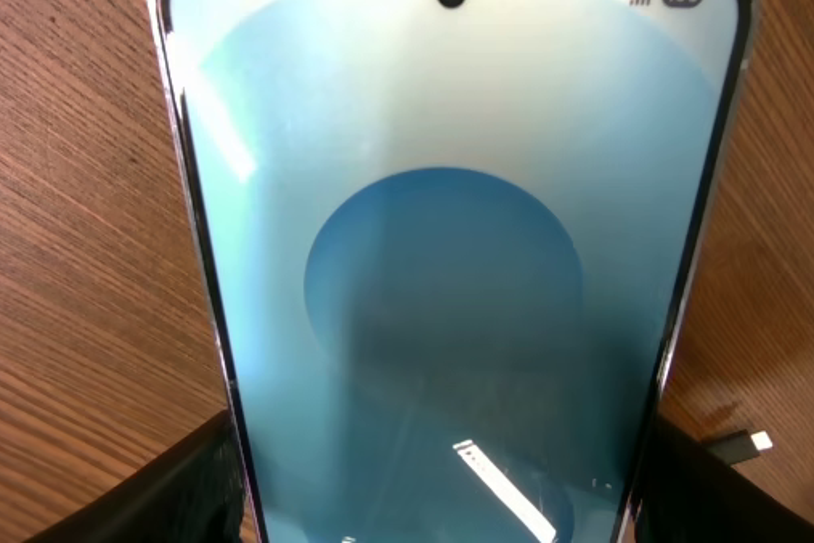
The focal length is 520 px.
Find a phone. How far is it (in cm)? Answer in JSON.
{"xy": [450, 122], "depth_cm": 6.6}
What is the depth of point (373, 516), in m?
0.10
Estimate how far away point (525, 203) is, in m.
0.07
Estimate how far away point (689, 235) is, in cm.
7.1
